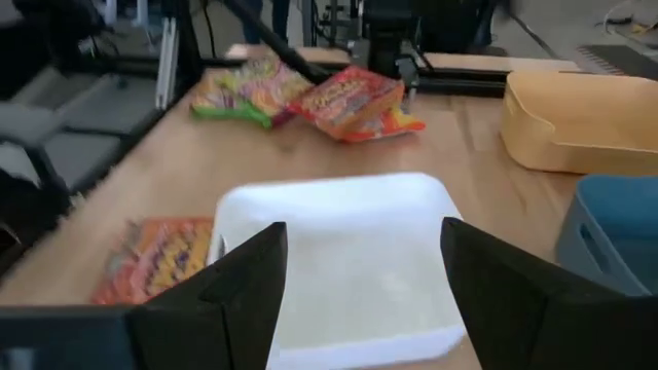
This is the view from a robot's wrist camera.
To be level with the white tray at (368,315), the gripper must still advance 0.133 m.
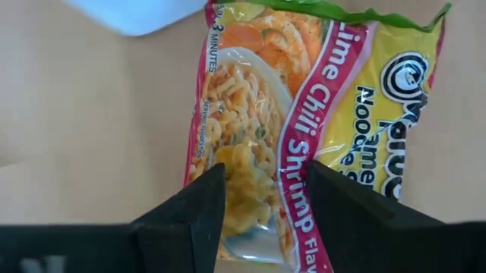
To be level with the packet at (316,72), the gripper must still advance 0.007 m.
